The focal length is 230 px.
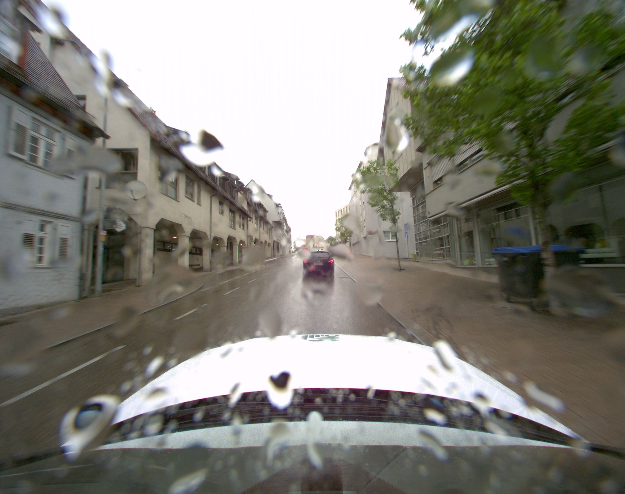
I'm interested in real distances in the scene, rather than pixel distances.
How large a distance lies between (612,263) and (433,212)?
6736 mm

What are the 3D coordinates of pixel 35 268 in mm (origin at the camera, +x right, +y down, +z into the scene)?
(-8197, 669, 6813)

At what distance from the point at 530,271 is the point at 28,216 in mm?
12967

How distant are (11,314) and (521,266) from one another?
41.4ft

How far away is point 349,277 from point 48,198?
11.5 m

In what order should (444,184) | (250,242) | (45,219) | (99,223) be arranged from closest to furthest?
1. (45,219)
2. (99,223)
3. (444,184)
4. (250,242)

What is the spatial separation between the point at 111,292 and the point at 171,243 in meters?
9.53

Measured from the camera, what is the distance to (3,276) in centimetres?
609

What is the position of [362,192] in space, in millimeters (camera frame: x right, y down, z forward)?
(2858, -3252, 14570)

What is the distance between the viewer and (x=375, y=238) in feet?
101

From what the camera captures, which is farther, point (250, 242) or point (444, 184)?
point (250, 242)

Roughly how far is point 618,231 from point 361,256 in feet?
94.0

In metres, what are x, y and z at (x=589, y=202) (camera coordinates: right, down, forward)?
(8.71, -1.35, 7.46)

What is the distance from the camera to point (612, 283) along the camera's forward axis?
241 inches

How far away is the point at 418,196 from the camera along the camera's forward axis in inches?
728

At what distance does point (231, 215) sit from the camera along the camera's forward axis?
2422 cm

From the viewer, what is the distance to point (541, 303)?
17.0ft

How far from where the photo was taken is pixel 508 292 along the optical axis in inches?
214

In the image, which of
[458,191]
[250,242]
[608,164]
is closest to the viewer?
[608,164]

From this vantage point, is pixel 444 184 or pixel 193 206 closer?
pixel 444 184

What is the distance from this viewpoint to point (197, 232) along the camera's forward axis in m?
18.5

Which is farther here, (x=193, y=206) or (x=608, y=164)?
(x=193, y=206)

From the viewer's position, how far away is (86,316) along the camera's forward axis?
19.9 ft
